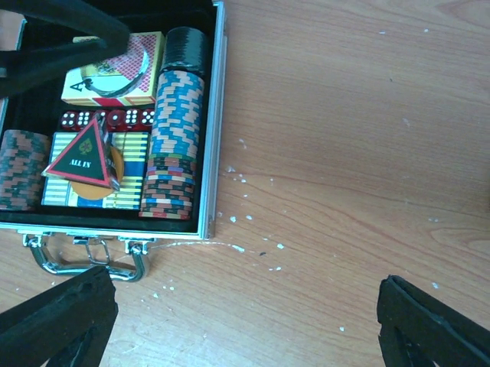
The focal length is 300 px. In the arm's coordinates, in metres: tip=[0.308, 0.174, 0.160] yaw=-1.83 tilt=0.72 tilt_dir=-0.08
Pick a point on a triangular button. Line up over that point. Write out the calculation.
Triangular button: pixel (86, 162)
Going straight down, the gripper lands at: (280, 263)
Gap right in the picture ≈ -0.149 m
Gap up in the picture ≈ 0.079 m
Picture right, in the arm's axes = (cos(yaw), sin(yaw)) = (cos(-1.83), sin(-1.83)) = (-0.256, -0.967)
Picture up, in the arm's axes = (-sin(yaw), cos(yaw)) = (0.967, -0.256)
Move = gap right × picture right + gap up × picture up = -0.149 × (-0.256, -0.967) + 0.079 × (0.967, -0.256) = (0.115, 0.124) m
New position = tip + move = (0.308, 0.174) + (0.115, 0.124) = (0.423, 0.298) m
Length of the move = √(0.115² + 0.124²) = 0.169 m
Lined up already (within 0.02 m)? 0.169 ≥ 0.02, so no
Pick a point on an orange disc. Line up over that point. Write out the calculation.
Orange disc: pixel (87, 191)
Going straight down, the gripper lands at: (280, 263)
Gap right in the picture ≈ -0.152 m
Gap up in the picture ≈ 0.057 m
Picture right, in the arm's axes = (cos(yaw), sin(yaw)) = (cos(-1.83), sin(-1.83)) = (-0.256, -0.967)
Picture up, in the arm's axes = (-sin(yaw), cos(yaw)) = (0.967, -0.256)
Move = gap right × picture right + gap up × picture up = -0.152 × (-0.256, -0.967) + 0.057 × (0.967, -0.256) = (0.094, 0.132) m
New position = tip + move = (0.308, 0.174) + (0.094, 0.132) = (0.402, 0.306) m
Length of the move = √(0.094² + 0.132²) = 0.162 m
Lined up already (within 0.02 m)? 0.162 ≥ 0.02, so no
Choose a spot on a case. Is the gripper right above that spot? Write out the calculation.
Case: pixel (34, 110)
Going straight down, the gripper lands at: (280, 263)
Gap right in the picture ≈ -0.235 m
Gap up in the picture ≈ 0.146 m
Picture right, in the arm's axes = (cos(yaw), sin(yaw)) = (cos(-1.83), sin(-1.83)) = (-0.256, -0.967)
Picture up, in the arm's axes = (-sin(yaw), cos(yaw)) = (0.967, -0.256)
Move = gap right × picture right + gap up × picture up = -0.235 × (-0.256, -0.967) + 0.146 × (0.967, -0.256) = (0.201, 0.190) m
New position = tip + move = (0.308, 0.174) + (0.201, 0.190) = (0.509, 0.364) m
Length of the move = √(0.201² + 0.190²) = 0.277 m
Lined up (within 0.02 m)? 0.277 ≥ 0.02, so no
